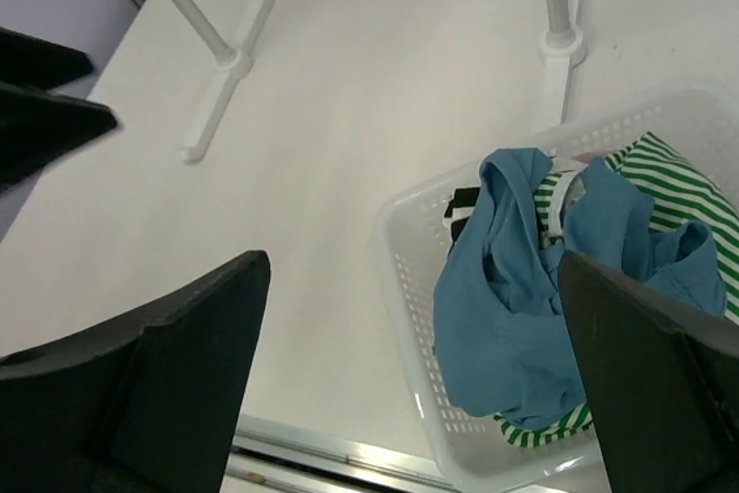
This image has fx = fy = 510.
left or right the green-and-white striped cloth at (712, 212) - Right
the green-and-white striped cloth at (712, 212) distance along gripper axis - 14.6 centimetres
